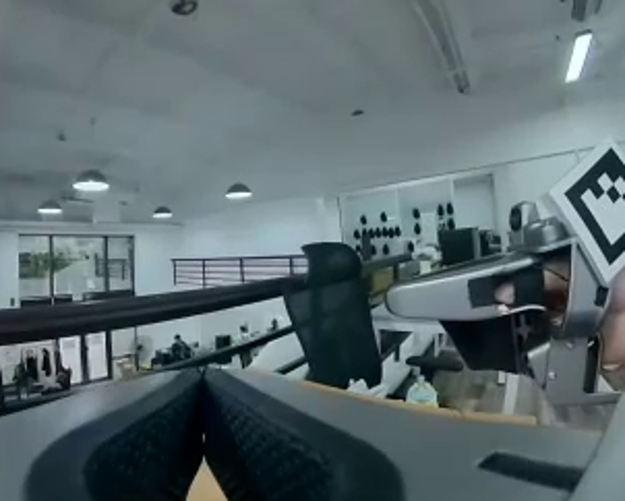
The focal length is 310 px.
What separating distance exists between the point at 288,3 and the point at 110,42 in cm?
207.7

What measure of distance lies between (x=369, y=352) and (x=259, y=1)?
10.817 feet

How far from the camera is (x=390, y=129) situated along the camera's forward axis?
19.547ft

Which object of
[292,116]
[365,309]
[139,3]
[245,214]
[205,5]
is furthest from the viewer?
[245,214]

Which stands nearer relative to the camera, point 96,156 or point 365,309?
point 365,309

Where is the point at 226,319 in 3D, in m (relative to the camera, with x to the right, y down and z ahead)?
(-2.089, 1.802, 7.729)

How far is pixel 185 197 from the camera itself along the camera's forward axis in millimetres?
6984

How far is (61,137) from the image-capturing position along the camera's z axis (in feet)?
13.226

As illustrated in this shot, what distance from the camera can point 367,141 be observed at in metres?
6.145

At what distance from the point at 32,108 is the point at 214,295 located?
5.008 m

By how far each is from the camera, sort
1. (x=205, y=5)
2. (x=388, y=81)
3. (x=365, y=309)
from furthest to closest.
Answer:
(x=388, y=81) → (x=205, y=5) → (x=365, y=309)

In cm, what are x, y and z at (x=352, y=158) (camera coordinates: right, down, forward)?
(84.6, -178.9, 627.9)

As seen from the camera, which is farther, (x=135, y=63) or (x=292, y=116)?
(x=292, y=116)

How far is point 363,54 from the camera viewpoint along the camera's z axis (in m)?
4.058

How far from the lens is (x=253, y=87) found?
4446mm

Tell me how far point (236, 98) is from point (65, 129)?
3.242 metres

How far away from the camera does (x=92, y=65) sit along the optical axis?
2822mm

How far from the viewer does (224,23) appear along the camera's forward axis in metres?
2.878

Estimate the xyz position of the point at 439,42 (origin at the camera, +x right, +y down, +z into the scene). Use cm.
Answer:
(176.4, -248.4, 360.1)

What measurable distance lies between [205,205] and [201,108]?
2.777 m

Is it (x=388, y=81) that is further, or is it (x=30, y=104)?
(x=388, y=81)

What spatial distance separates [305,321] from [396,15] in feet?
12.288

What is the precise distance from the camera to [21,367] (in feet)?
16.841
